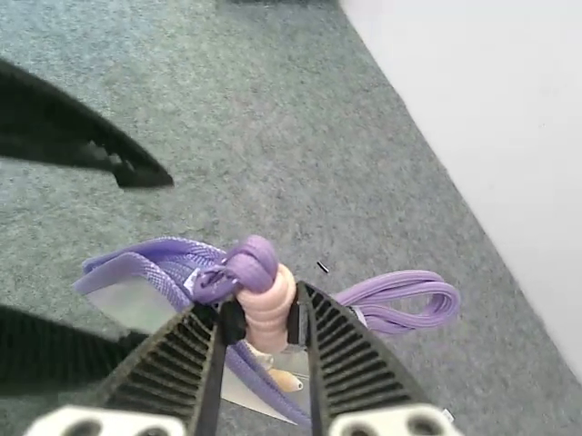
Q1. Which is farther from the spot the photo was taken from, point (352, 23) or point (418, 350)?
A1. Point (352, 23).

Q2. Which is farther from the spot the photo was taken from, point (178, 348) or point (410, 22)?
A2. Point (410, 22).

Q3. Which is farther from the spot the photo was taken from, point (262, 272) or point (109, 133)?
A3. Point (109, 133).

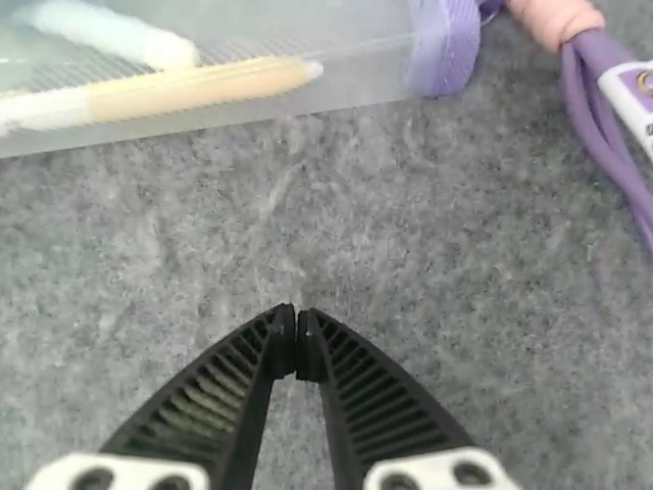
Q4. Which is farther from the spot the photo was taken from, point (579, 15) or point (433, 448)?
A4. Point (579, 15).

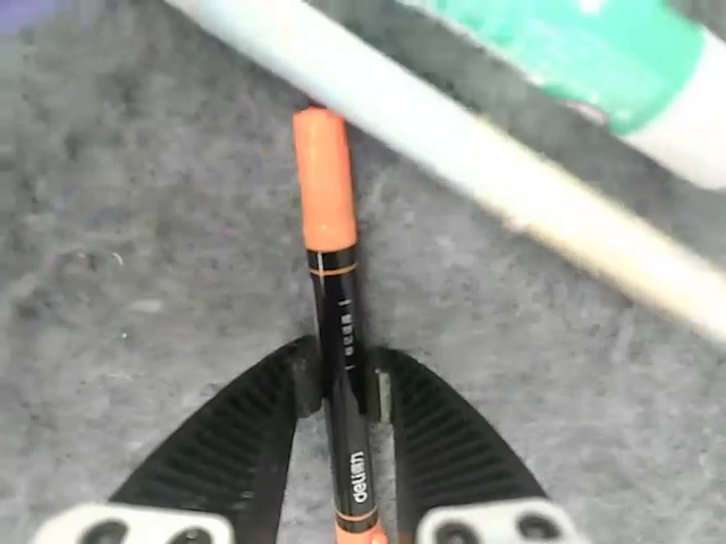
Q5. Which is farther from the spot the photo was taken from, point (379, 79) or point (712, 252)?
A5. Point (712, 252).

